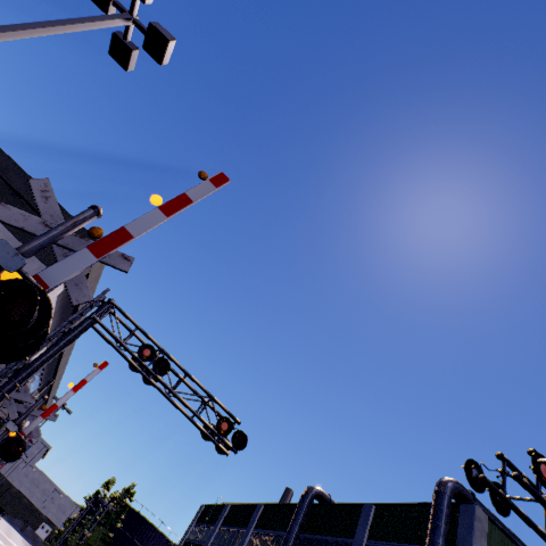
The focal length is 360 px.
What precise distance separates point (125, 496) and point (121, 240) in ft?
237

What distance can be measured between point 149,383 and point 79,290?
39.3 ft

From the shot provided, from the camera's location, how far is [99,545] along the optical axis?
5711 centimetres

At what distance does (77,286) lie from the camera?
4.55 m

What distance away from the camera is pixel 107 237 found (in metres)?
4.87

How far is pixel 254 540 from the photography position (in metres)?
36.6

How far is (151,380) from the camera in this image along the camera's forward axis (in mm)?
15035

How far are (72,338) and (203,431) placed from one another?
6.31 m

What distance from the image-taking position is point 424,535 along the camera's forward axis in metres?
23.1

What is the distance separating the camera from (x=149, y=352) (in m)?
14.3

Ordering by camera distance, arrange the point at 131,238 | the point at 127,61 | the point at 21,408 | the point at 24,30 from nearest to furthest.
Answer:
the point at 131,238 → the point at 24,30 → the point at 127,61 → the point at 21,408

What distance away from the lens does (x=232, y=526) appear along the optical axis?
41.5 m

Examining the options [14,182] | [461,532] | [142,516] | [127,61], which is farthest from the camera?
[142,516]

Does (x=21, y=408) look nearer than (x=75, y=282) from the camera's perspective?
No

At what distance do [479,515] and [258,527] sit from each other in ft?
75.8

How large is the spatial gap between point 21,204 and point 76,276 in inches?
591

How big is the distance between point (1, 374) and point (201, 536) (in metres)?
43.5

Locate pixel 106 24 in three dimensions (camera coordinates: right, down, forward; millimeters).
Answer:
(-3694, -5523, 7396)

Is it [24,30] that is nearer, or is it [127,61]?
[24,30]

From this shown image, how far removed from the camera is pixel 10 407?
12.5m

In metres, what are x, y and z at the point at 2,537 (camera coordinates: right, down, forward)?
(-33.48, 32.20, 47.09)

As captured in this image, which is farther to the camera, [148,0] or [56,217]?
[148,0]

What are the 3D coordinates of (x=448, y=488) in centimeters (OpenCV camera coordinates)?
(992, 1204, 2245)
